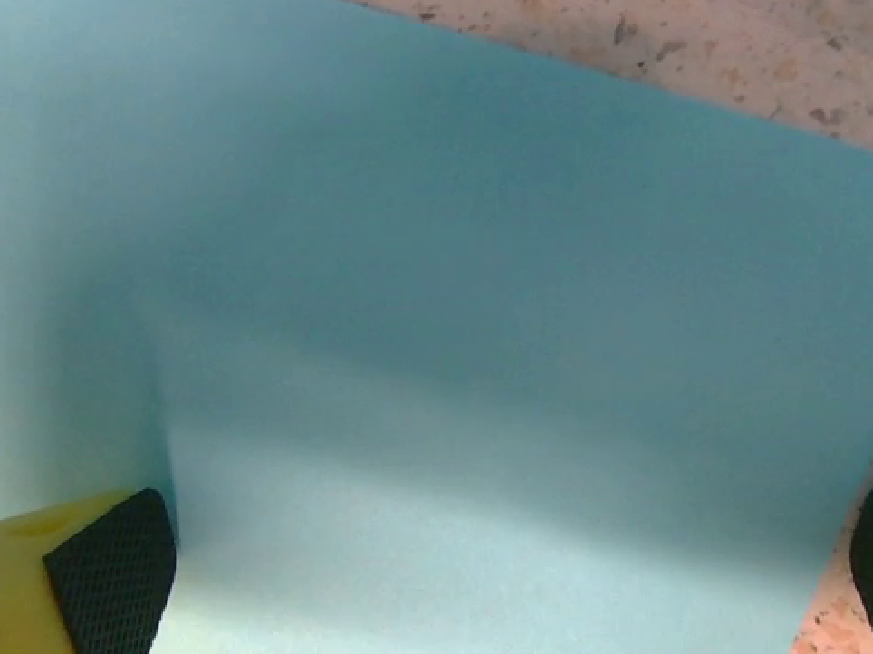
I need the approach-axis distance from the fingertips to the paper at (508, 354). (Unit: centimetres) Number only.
0.8
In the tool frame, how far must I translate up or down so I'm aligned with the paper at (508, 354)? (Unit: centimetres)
up: 2.2
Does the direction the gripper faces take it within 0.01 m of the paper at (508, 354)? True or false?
False.
